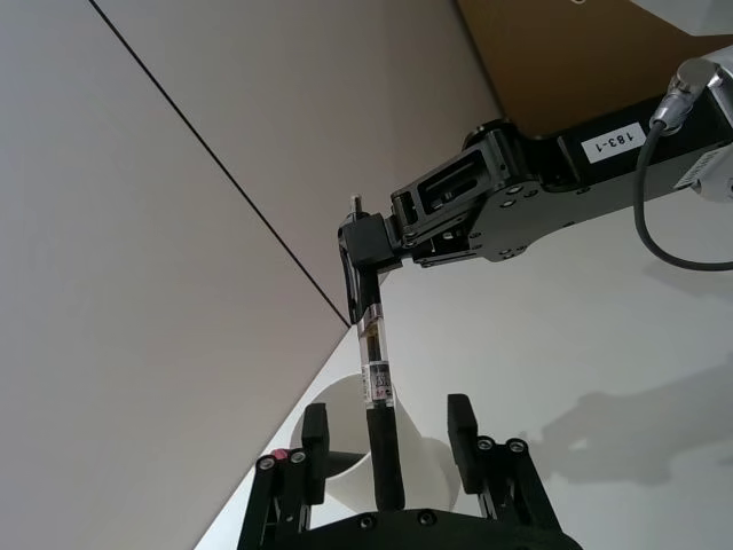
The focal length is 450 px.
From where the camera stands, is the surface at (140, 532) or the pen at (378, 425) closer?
The pen at (378, 425) is nearer the lens.
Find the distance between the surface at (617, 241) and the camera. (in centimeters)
Around 46.8cm.
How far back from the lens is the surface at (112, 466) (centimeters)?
I'd say 40.9cm.
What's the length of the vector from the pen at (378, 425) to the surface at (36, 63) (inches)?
Roughly 16.9in.
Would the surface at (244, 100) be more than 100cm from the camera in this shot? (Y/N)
N
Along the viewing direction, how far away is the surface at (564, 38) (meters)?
I'd estimate 0.722m.
